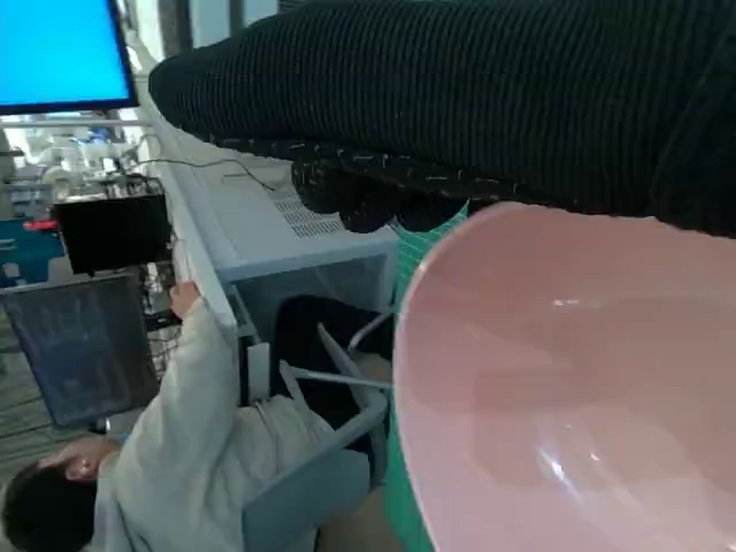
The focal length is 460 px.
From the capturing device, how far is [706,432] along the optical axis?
0.424 ft

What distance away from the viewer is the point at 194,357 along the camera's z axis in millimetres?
835

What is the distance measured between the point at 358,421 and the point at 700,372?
0.936 meters

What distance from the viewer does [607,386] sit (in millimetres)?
151

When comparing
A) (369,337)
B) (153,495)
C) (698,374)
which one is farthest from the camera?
(369,337)

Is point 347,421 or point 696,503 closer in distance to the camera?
point 696,503

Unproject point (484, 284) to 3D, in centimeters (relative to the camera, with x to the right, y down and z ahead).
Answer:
(3.7, 0.3, 14.7)

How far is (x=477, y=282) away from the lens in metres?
0.146

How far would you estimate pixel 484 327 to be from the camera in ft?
0.507

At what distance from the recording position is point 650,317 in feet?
0.434

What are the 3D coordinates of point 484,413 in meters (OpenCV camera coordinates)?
(0.042, 0.049, 0.163)

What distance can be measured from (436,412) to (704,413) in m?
0.078

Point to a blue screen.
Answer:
(64,53)

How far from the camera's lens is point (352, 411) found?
108.8cm

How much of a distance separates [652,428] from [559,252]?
6.4cm

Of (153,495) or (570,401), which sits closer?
(570,401)

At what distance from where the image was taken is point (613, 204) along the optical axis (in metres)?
0.052

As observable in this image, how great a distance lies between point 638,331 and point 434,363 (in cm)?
6.3
